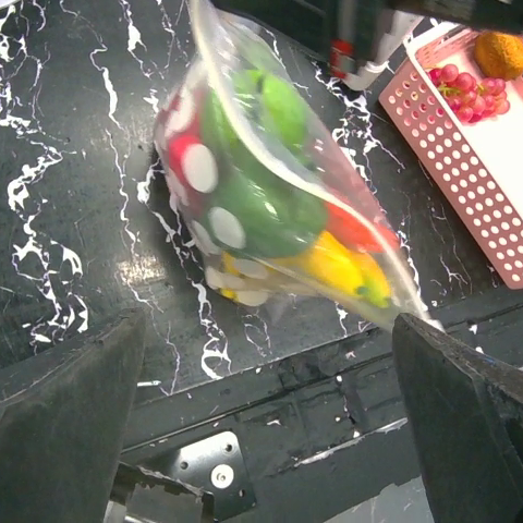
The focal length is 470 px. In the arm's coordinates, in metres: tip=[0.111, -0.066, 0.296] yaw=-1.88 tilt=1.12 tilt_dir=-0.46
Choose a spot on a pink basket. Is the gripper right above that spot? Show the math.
Pink basket: at (488, 169)
Where the gripper would land: (174, 354)
Gap right in the picture ≈ 0.283 m
Gap up in the picture ≈ 0.175 m
Picture right, in the arm's axes = (cos(yaw), sin(yaw)) = (cos(-1.88), sin(-1.88)) = (-0.304, -0.953)
Picture up, in the arm's axes = (-sin(yaw), cos(yaw)) = (0.953, -0.304)
Move = gap right × picture right + gap up × picture up = 0.283 × (-0.304, -0.953) + 0.175 × (0.953, -0.304) = (0.081, -0.323) m
Target = tip + move = (0.111, -0.066) + (0.081, -0.323) = (0.192, -0.389) m
Length of the move = √(0.081² + (-0.323)²) = 0.333 m
Lined up (within 0.02 m)? 0.333 ≥ 0.02, so no
